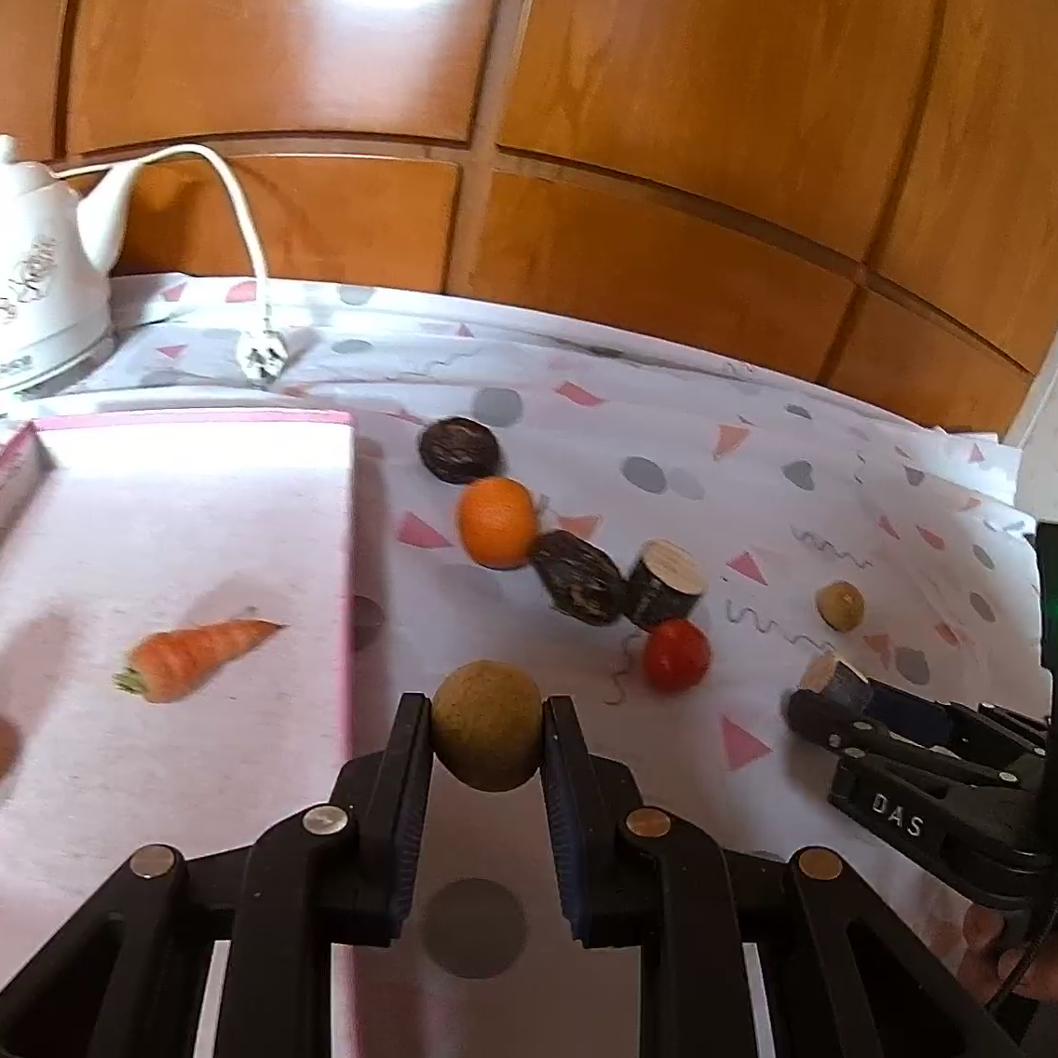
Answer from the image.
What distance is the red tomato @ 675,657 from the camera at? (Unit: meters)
~0.214 m
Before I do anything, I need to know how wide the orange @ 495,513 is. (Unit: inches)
~1.3 in
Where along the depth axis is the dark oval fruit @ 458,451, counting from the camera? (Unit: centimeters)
~28.8 cm
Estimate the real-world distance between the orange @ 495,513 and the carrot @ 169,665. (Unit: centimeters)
~14.0 cm
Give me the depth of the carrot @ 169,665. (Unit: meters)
~0.162 m
